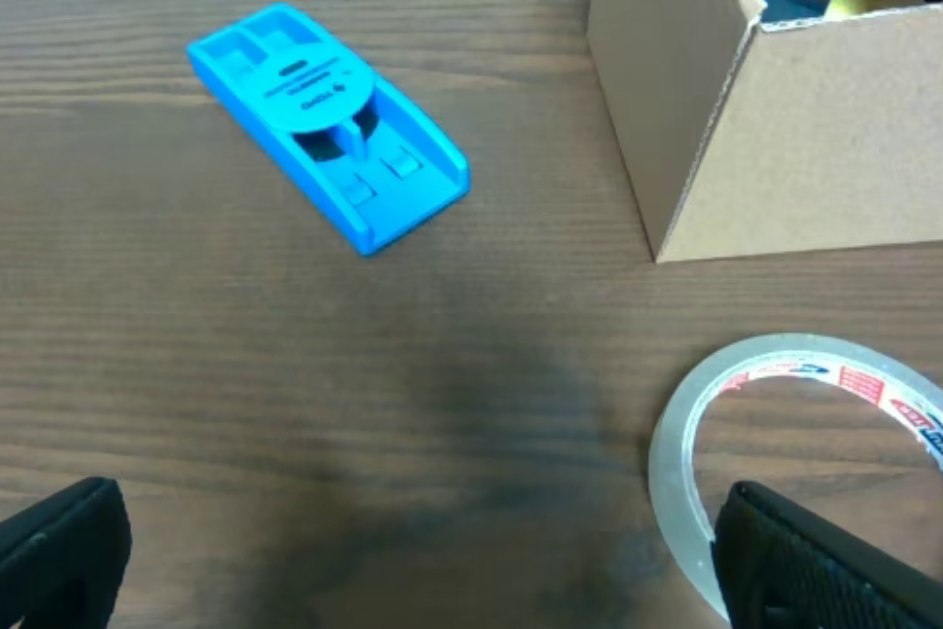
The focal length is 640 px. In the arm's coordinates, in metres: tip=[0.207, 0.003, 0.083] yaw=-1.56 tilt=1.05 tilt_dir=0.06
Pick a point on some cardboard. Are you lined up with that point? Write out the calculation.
Cardboard: pixel (825, 135)
Where the gripper would land if lowered vertically: (435, 604)
Gap right in the image ≈ 0.113 m
Gap up in the image ≈ 0.111 m
Image right, in the arm's axes = (cos(yaw), sin(yaw)) = (cos(-1.56), sin(-1.56)) = (0.011, -1.000)
Image up, in the arm's axes = (-sin(yaw), cos(yaw)) = (1.000, 0.011)
Move = gap right × image right + gap up × image up = 0.113 × (0.011, -1.000) + 0.111 × (1.000, 0.011) = (0.112, -0.112) m
New position = tip + move = (0.207, 0.003) + (0.112, -0.112) = (0.319, -0.109) m
Distance to move = √(0.112² + (-0.112)²) = 0.158 m
Lined up (within 0.02 m)? 0.158 ≥ 0.02, so no
